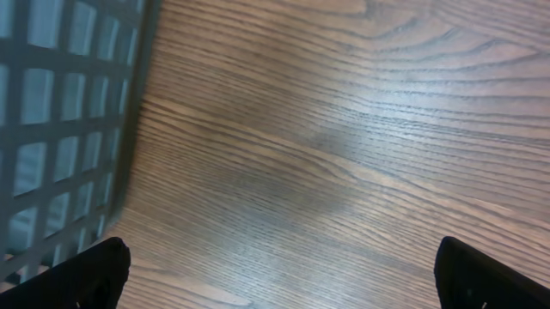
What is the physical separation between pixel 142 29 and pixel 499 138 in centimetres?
29.2

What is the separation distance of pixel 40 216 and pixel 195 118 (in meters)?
0.130

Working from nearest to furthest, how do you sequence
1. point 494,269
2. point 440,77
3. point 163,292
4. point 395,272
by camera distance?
1. point 494,269
2. point 440,77
3. point 395,272
4. point 163,292

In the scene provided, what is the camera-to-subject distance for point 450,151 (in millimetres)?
228

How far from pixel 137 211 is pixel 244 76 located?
16.5cm

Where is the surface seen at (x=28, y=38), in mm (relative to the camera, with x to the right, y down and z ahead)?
(-104, -49, 116)

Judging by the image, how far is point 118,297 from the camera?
9.1 cm

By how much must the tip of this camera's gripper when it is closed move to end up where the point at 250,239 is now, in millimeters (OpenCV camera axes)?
(-24, 45, 166)

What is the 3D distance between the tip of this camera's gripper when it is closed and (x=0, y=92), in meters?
0.126

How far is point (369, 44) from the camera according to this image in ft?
0.726

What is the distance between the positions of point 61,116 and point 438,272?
0.180 meters

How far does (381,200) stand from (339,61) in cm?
12.3

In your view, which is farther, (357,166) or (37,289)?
(357,166)

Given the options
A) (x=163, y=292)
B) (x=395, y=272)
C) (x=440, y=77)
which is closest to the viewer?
(x=440, y=77)

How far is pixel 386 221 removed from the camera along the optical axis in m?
0.243

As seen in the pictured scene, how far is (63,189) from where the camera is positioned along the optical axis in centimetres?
16.4

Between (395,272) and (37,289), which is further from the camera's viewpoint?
(395,272)

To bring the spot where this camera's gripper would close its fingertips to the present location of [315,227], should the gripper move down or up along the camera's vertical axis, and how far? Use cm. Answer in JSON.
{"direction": "down", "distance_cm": 3.2}

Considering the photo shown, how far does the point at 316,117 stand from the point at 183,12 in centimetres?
14.3

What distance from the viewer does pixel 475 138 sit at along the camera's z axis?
0.224 metres

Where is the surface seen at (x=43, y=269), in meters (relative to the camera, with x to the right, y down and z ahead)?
(-0.141, 0.069, 0.166)

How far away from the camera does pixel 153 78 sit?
0.806 ft

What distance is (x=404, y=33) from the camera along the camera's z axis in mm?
217

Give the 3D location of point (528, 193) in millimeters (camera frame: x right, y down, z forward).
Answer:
(206, 31, 226)

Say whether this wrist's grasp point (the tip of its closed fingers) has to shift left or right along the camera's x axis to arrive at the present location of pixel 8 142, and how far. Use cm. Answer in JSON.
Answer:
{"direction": "left", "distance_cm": 11.5}

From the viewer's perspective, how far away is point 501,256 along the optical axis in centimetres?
23.7
